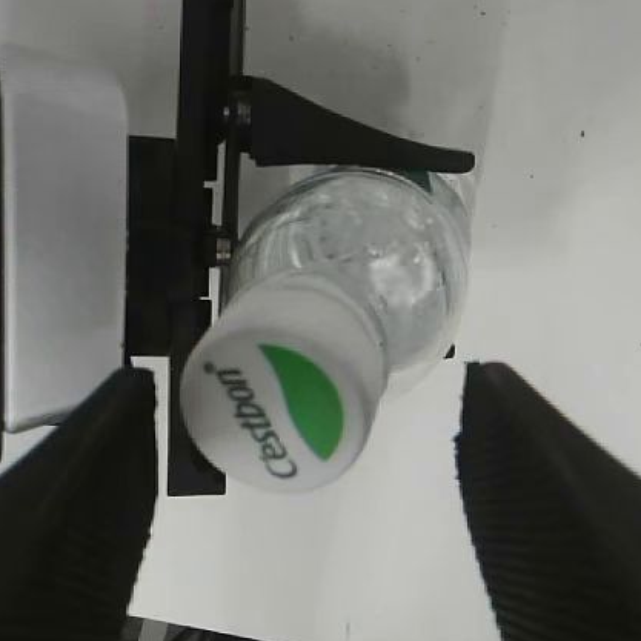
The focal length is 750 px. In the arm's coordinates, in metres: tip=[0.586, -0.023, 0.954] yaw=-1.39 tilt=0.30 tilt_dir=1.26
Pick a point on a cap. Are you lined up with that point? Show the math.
Cap: pixel (282, 398)
Spot straight below the gripper: (310, 419)
Gap right in the picture ≈ -0.003 m
Gap up in the picture ≈ 0.005 m
Picture right, in the arm's axes = (cos(yaw), sin(yaw)) = (cos(-1.39), sin(-1.39)) = (0.180, -0.984)
Picture up, in the arm's axes = (-sin(yaw), cos(yaw)) = (0.984, 0.180)
Move = gap right × picture right + gap up × picture up = -0.003 × (0.180, -0.984) + 0.005 × (0.984, 0.180) = (0.004, 0.004) m
New position = tip + move = (0.586, -0.023) + (0.004, 0.004) = (0.590, -0.019) m
Length of the move = √(0.004² + 0.004²) = 0.006 m
Lined up (within 0.02 m)? 0.006 < 0.02, so yes
